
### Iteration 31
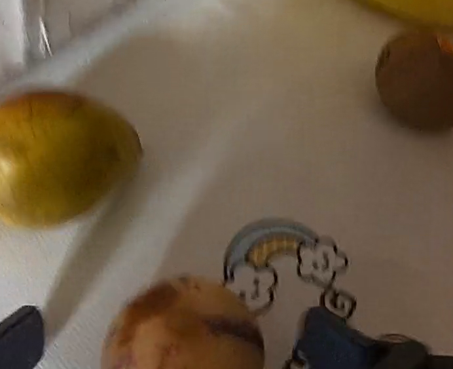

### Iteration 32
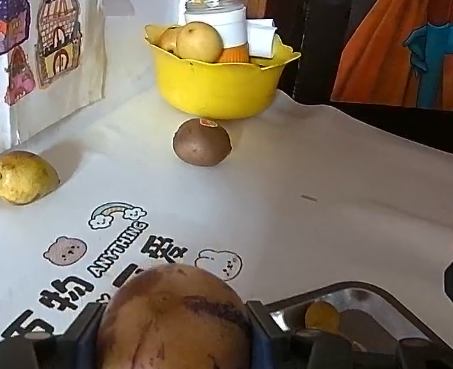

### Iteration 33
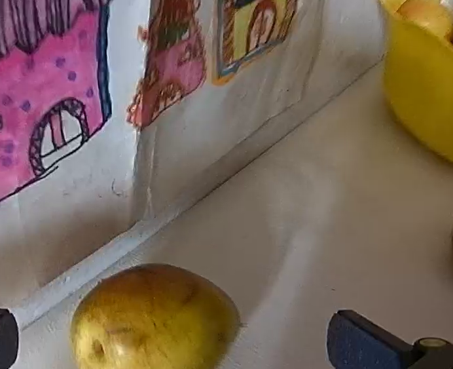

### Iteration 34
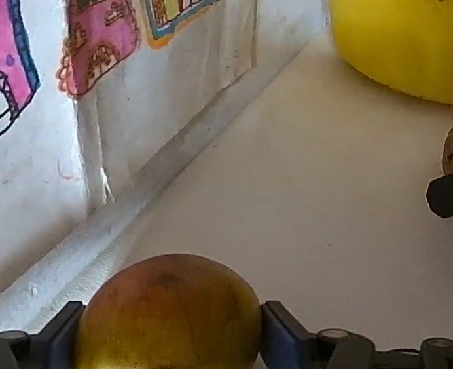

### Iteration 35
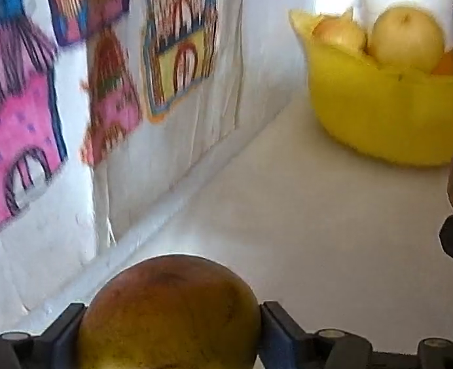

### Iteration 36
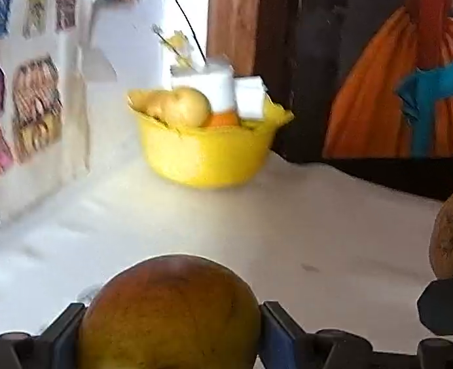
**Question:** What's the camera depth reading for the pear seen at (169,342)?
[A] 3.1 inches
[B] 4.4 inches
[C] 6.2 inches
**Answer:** [B]

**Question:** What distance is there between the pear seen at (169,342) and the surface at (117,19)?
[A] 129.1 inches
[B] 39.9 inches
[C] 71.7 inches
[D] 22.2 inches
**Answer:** [D]

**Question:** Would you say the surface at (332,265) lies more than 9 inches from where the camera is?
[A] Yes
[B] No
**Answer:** [A]

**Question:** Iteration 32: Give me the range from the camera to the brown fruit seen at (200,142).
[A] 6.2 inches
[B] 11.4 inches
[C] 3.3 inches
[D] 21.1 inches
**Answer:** [D]

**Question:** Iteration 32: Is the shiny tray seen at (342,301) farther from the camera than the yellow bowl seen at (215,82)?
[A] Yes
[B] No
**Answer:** [B]

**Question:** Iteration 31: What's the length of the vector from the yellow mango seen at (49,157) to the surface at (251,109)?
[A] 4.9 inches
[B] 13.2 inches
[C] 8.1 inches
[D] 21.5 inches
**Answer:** [A]

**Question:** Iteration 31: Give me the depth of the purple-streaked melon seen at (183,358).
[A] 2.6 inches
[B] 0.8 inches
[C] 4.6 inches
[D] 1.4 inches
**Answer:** [C]

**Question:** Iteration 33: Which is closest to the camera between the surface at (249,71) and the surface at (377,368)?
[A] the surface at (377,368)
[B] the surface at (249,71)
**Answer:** [A]

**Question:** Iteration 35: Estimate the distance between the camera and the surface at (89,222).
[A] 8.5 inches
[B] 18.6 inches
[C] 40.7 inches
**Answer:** [A]

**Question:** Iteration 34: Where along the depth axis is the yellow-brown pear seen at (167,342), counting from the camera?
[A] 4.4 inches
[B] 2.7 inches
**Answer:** [A]

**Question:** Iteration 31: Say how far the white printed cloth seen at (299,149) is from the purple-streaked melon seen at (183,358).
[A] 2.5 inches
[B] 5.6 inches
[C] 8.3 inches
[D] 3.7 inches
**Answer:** [B]

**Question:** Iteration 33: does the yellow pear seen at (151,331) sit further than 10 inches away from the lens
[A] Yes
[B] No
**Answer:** [B]

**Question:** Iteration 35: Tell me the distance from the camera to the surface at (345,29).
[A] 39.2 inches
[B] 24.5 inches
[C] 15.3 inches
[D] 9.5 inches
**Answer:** [C]

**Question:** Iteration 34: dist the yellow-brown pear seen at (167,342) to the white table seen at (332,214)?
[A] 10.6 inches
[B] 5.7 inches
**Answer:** [B]

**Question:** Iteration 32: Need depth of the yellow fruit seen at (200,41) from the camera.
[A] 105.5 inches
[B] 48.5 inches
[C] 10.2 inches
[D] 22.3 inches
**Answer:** [D]

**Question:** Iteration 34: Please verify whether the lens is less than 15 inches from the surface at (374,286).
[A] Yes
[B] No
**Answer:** [A]

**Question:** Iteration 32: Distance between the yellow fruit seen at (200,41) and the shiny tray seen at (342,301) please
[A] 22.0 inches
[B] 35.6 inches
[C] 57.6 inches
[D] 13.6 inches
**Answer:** [D]

